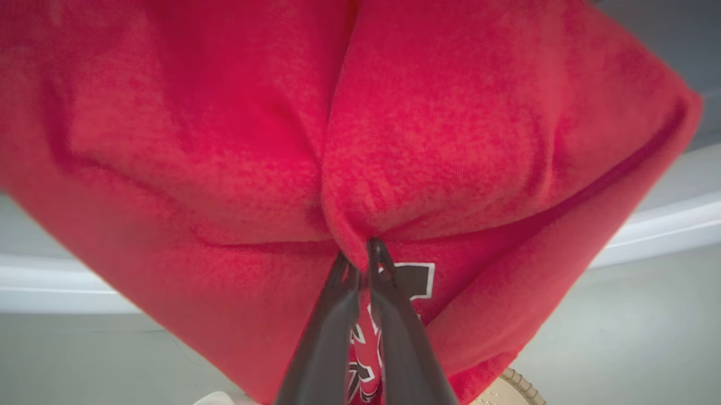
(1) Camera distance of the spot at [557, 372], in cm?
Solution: 32.0 centimeters
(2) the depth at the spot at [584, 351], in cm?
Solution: 33.1 centimeters
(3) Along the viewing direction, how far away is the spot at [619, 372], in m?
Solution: 0.323 meters
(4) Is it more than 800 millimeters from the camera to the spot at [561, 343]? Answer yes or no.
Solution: no
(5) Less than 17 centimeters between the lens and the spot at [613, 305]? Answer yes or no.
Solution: no
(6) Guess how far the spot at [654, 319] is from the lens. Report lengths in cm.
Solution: 35.2 centimeters
